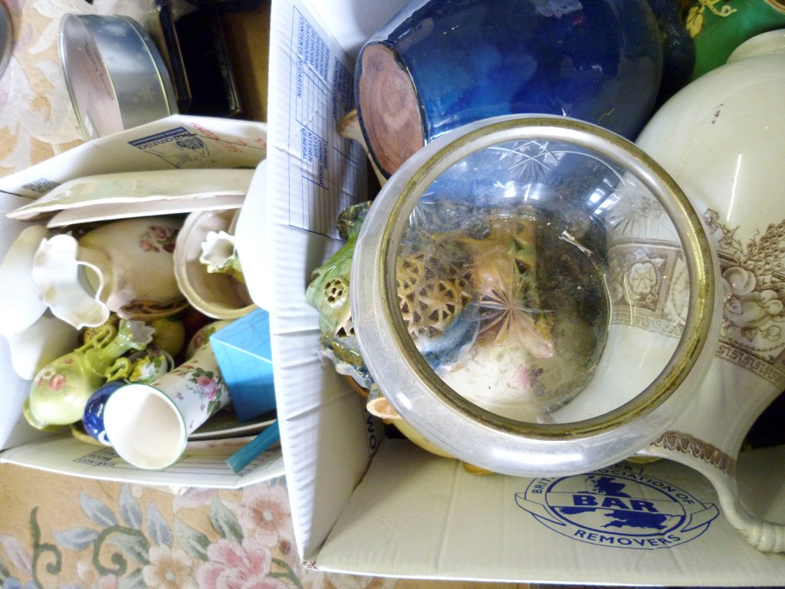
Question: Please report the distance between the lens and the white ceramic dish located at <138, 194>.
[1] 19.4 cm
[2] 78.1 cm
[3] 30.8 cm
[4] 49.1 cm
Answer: 2

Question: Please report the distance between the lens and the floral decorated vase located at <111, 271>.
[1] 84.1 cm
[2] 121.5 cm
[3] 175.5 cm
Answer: 1

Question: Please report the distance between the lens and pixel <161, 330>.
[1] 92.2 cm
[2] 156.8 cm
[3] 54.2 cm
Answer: 1

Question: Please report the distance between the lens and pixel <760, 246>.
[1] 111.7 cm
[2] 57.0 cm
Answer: 2

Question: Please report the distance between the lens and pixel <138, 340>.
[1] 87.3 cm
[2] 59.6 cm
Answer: 1

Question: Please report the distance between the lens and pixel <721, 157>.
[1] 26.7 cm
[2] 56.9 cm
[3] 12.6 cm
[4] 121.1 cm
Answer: 2

